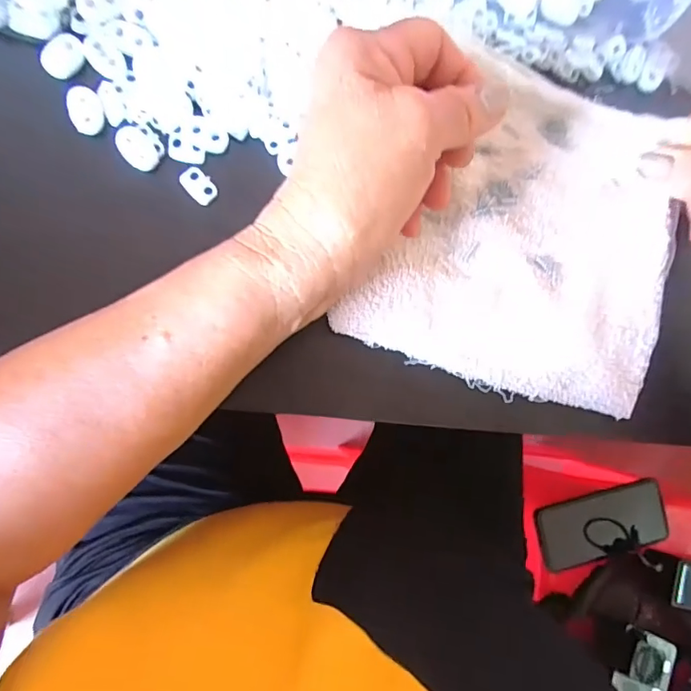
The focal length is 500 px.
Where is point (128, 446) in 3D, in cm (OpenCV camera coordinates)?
(-9.1, 4.3, 20.4)

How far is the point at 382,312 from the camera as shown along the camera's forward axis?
0.884 ft

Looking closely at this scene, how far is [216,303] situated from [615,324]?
0.741ft

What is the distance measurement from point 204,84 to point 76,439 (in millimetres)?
198

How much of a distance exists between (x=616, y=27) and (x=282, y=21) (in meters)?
0.201

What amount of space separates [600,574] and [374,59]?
0.565 m

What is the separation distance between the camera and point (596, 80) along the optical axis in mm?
333

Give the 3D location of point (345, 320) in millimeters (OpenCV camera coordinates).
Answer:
(-1, -12, 268)

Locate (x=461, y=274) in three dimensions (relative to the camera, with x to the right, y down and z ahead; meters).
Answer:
(0.063, -0.037, 0.284)

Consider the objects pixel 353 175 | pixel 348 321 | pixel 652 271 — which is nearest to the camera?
pixel 353 175

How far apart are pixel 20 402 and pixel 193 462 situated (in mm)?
265

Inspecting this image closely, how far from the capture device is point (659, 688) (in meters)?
0.507

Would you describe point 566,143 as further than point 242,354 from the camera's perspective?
Yes

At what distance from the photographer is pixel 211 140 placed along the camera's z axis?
28.2 centimetres

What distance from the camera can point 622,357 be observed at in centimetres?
29.0

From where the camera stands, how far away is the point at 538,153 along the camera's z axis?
30.5 centimetres

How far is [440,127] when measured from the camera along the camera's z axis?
20.7 cm

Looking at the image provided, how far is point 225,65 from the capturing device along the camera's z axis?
284 millimetres

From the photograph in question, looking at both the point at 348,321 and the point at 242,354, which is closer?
the point at 242,354

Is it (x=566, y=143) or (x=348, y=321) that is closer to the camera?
(x=348, y=321)

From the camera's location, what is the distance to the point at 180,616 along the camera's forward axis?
210 mm

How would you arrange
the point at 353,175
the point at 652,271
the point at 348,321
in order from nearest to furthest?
the point at 353,175, the point at 348,321, the point at 652,271

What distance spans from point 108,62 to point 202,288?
0.160 meters
